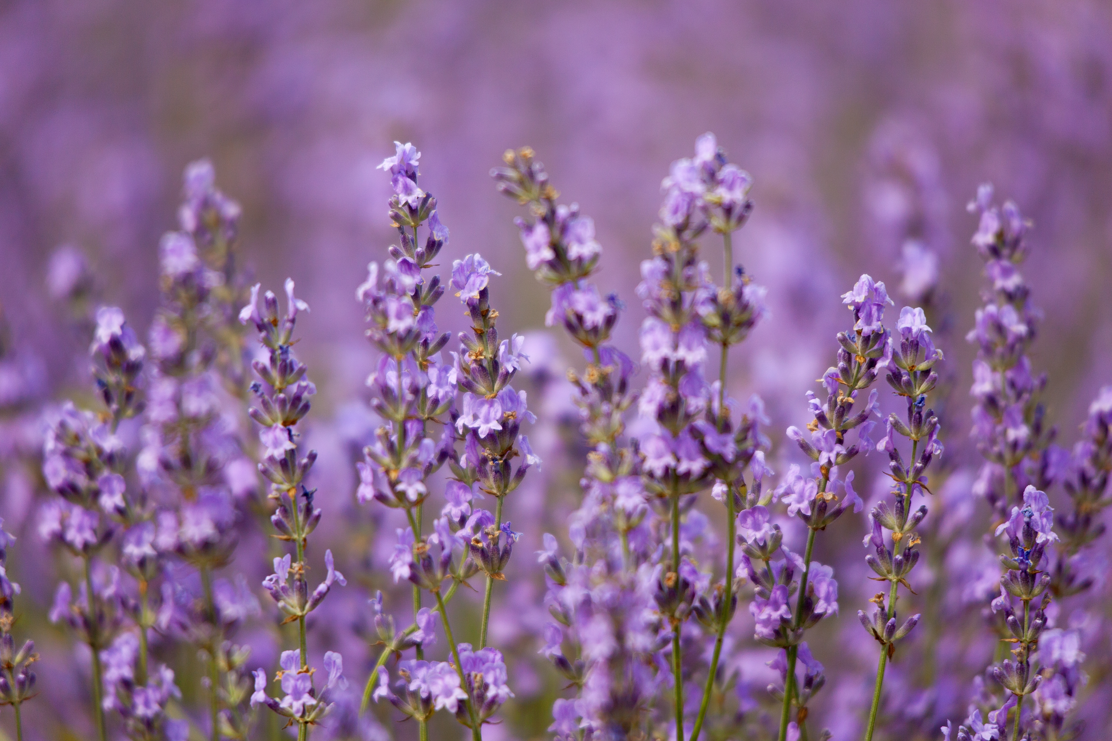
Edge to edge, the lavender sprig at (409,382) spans 0.7 in.
